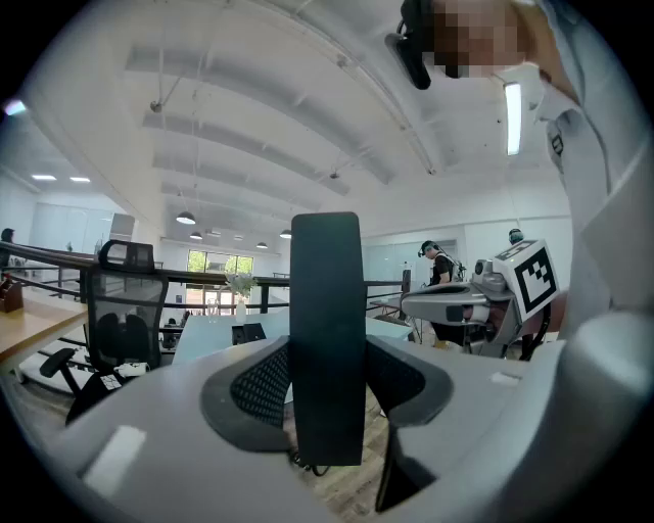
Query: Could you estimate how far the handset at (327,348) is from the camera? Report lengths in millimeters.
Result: 89 millimeters
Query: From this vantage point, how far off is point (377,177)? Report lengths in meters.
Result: 3.384 meters
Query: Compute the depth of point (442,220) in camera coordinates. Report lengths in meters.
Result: 2.624 meters
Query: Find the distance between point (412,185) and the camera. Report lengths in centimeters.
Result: 322.7 centimeters
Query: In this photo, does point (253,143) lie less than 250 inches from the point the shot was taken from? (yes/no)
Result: yes
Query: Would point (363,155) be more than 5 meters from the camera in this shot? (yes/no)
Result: no
